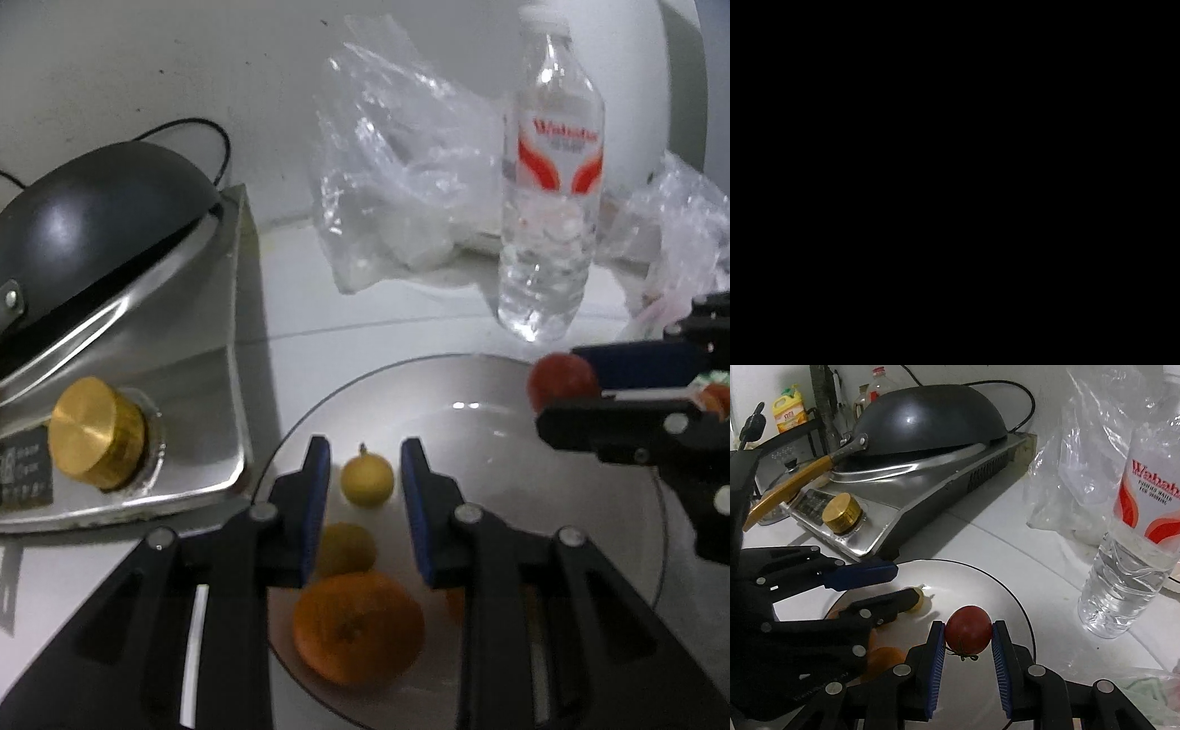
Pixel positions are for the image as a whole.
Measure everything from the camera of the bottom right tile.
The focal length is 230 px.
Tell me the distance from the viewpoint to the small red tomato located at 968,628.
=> Somewhere near 10.8 centimetres.
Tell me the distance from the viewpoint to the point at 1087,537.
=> Somewhere near 25.1 centimetres.
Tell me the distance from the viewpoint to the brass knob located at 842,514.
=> Somewhere near 19.3 centimetres.
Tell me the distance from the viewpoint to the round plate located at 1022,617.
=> Somewhere near 16.0 centimetres.
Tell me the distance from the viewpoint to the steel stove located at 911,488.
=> Somewhere near 24.2 centimetres.
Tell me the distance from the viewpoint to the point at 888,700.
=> Somewhere near 5.9 centimetres.
